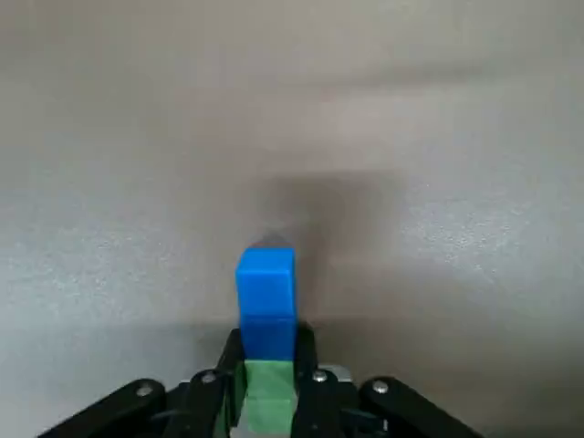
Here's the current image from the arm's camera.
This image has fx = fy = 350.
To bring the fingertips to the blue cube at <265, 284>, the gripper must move zero centimetres to the left, four centimetres up and three centimetres back.
